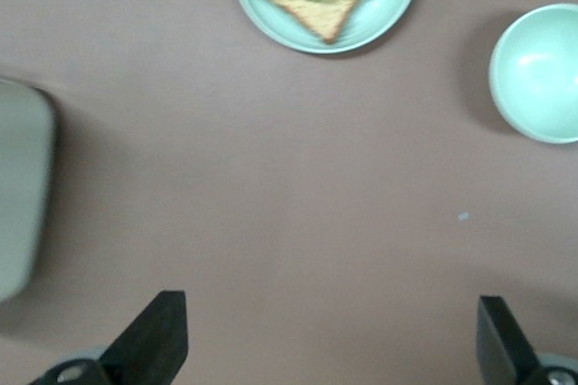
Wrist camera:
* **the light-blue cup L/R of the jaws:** right
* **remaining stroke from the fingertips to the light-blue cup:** 36.7 centimeters
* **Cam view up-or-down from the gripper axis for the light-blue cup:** up
